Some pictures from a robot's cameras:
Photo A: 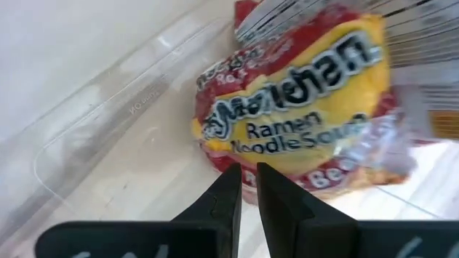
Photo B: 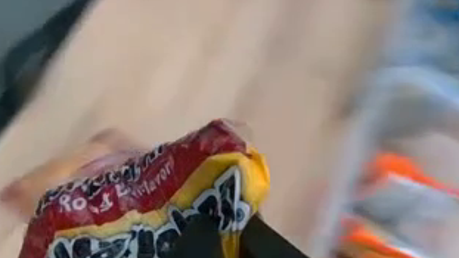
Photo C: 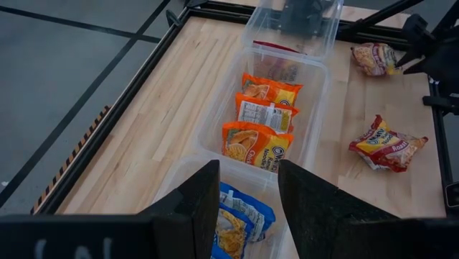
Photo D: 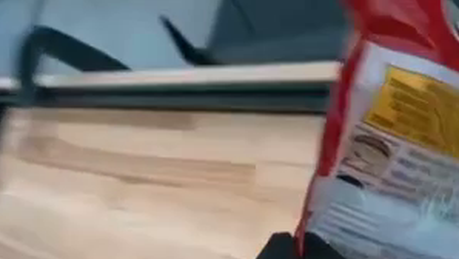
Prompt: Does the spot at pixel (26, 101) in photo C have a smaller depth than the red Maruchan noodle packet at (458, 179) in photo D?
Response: No.

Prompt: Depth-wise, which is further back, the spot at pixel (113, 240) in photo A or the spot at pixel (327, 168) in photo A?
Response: The spot at pixel (327, 168) in photo A.

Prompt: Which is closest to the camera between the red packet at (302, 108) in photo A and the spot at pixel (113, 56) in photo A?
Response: The red packet at (302, 108) in photo A.

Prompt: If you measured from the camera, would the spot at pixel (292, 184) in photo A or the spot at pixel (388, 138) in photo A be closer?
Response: The spot at pixel (292, 184) in photo A.

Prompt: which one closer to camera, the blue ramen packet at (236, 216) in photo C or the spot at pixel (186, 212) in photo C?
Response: The spot at pixel (186, 212) in photo C.

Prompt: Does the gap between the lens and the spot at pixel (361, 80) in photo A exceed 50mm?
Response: Yes.

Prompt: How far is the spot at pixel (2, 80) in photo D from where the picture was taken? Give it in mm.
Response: 678mm.

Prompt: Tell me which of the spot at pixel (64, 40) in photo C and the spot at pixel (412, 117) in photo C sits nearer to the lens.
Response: The spot at pixel (412, 117) in photo C.

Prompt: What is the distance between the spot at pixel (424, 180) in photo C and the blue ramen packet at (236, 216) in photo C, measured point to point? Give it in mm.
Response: 404mm.

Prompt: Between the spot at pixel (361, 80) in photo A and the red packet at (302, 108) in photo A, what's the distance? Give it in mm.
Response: 24mm.

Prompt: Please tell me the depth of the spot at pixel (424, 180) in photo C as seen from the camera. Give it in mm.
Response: 470mm.

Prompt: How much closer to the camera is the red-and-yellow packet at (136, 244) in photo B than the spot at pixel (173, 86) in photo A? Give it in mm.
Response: 38mm.

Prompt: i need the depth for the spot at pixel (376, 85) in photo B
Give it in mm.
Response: 608mm.

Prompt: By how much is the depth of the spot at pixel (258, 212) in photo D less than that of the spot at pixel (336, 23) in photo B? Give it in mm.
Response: 275mm.

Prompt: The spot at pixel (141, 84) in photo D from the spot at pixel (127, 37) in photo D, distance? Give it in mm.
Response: 1790mm.

